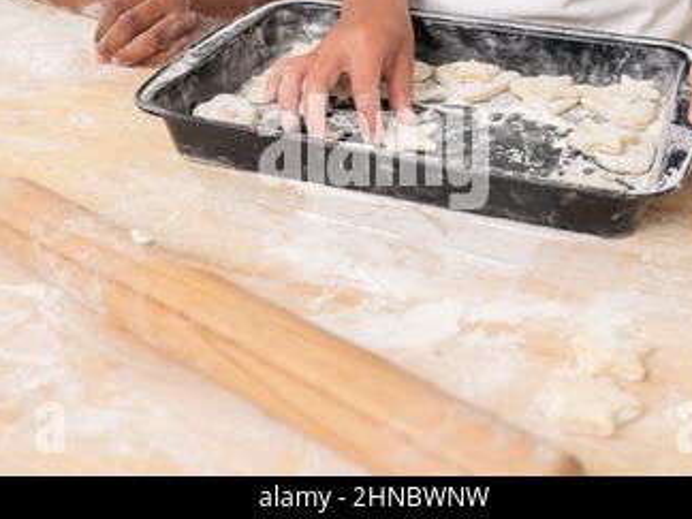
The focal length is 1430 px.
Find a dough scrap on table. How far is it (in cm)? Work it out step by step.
Pixel: (588, 406)
Opposite edges: (541, 398), (641, 413)
Size in the image = √((641 − 541)² + (413 − 398)²) = 101 px
Physical size ≈ 5.1 cm
Depth = focal length × physical size / size in the image = 1430 × 5.1 / 101 = 72.2 cm
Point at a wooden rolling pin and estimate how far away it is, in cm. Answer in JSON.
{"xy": [240, 336], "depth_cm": 71.3}
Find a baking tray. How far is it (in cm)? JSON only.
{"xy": [449, 176], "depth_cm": 85.3}
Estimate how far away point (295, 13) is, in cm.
105.9
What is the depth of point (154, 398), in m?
0.733
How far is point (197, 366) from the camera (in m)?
0.732
